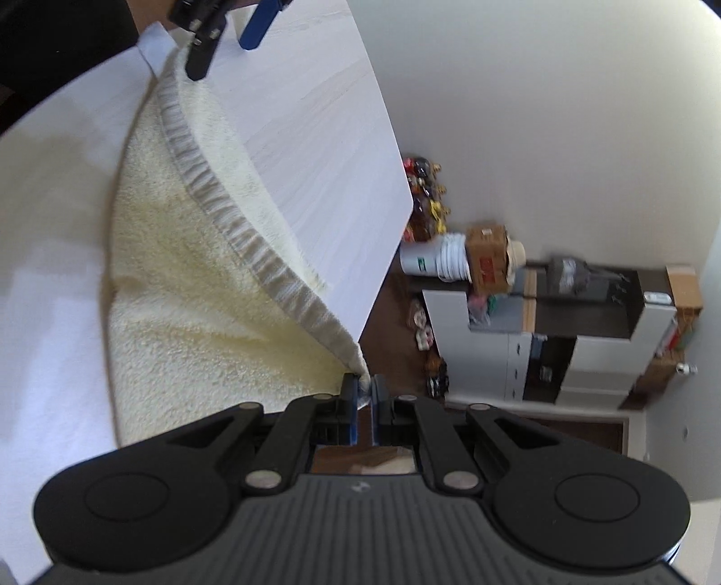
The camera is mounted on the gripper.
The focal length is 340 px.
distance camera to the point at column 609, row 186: 4.7 feet
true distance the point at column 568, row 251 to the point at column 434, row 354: 4.5 feet
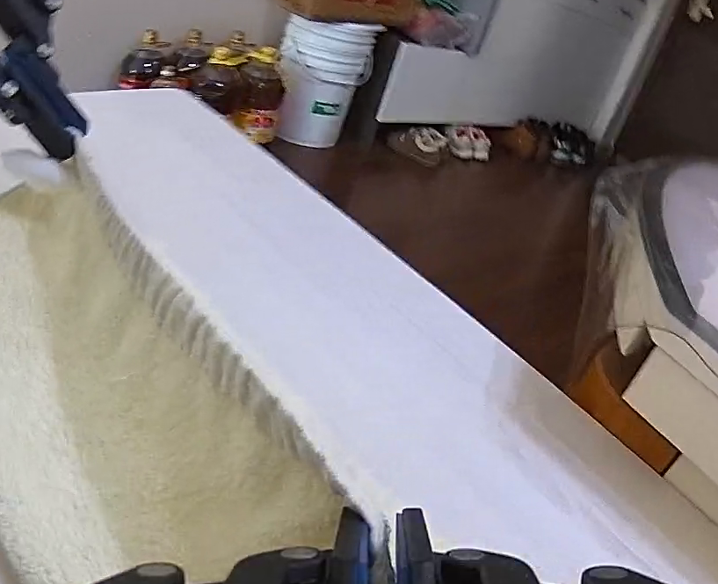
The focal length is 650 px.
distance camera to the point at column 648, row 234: 1.1 feet
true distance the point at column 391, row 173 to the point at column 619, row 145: 5.4 feet
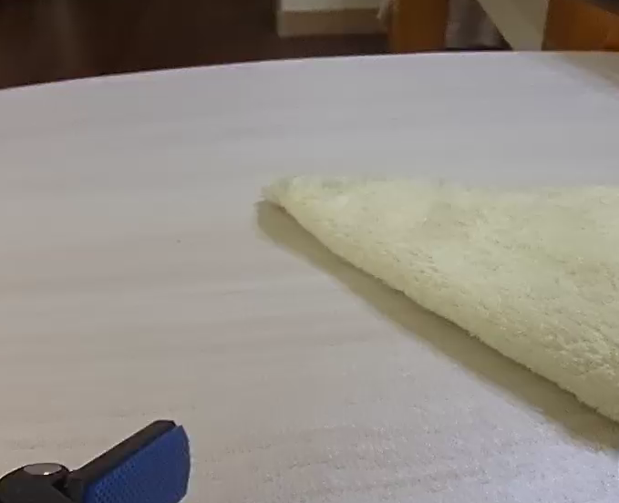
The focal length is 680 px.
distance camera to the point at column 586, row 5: 1.3 feet
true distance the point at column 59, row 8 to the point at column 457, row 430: 8.1 feet
